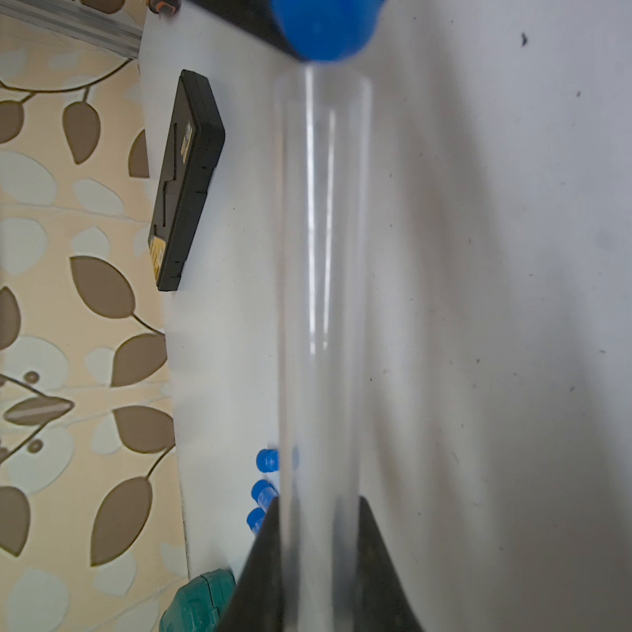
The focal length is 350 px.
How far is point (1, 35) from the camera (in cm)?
56.0
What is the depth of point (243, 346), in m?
0.32
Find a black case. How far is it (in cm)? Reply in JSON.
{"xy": [196, 137], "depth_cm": 32.5}
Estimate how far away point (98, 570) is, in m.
0.50
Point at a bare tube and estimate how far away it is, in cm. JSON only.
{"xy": [312, 586], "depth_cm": 6.8}
